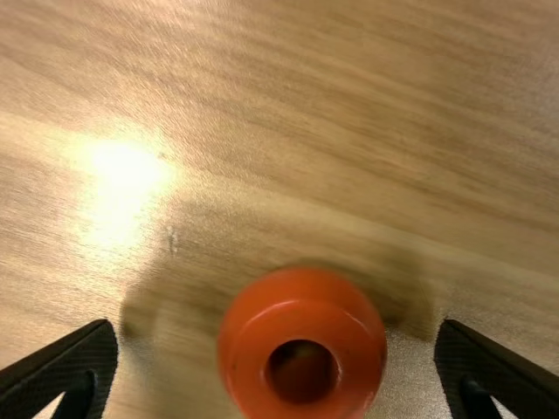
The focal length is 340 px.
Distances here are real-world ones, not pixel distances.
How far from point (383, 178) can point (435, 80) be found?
1.13 inches

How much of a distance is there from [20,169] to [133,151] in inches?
1.31

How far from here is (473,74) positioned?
0.289ft

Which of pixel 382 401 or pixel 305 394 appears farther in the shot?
pixel 382 401

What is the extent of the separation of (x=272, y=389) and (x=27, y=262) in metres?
0.080

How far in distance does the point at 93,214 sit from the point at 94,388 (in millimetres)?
46

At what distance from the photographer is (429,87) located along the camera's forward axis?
0.089 meters

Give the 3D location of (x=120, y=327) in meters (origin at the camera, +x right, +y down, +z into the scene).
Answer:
(-0.047, 0.036, 0.103)

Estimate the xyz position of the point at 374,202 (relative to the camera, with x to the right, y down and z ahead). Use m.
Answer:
(0.028, -0.002, 0.095)

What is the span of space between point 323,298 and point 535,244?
0.066 metres

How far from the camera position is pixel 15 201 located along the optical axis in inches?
3.80

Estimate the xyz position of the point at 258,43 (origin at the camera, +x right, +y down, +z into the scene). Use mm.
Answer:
(-4, -44, 88)

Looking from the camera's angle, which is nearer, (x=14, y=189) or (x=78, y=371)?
(x=78, y=371)

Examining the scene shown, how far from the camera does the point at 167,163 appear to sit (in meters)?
0.094

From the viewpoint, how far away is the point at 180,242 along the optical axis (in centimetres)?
9.8

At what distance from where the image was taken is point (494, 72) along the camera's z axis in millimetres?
88

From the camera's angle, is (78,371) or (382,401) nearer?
(78,371)

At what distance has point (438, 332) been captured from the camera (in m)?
0.089

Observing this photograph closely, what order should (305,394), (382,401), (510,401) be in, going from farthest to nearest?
(382,401) > (305,394) > (510,401)

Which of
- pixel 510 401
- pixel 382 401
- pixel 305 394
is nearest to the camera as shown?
pixel 510 401

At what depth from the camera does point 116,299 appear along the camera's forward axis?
0.332 ft

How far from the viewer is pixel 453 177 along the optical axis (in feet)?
0.305

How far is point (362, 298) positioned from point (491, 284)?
0.043 meters
